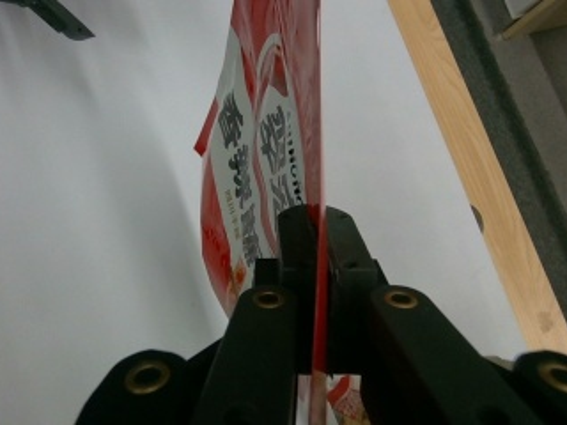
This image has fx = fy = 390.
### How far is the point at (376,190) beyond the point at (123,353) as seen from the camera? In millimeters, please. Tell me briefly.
Roughly 101mm farther from the camera.

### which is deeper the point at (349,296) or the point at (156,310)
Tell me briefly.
The point at (156,310), I'd say.

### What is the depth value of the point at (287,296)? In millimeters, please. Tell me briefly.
Somewhere near 73mm.

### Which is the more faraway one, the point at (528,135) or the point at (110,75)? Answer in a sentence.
The point at (528,135) is more distant.

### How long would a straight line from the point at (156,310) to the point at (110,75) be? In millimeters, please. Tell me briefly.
223mm or so.

